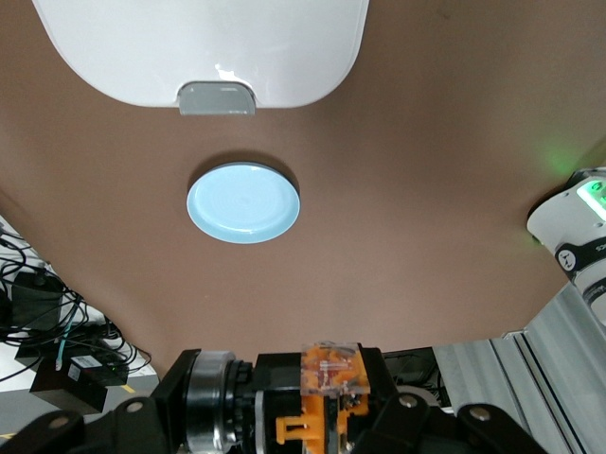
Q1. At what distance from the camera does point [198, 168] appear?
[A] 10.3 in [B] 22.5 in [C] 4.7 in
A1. B

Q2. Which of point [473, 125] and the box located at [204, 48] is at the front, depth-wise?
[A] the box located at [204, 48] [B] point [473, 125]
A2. A

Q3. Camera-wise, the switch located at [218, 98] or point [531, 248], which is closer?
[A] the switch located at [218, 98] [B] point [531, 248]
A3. A

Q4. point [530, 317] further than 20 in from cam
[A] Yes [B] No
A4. A

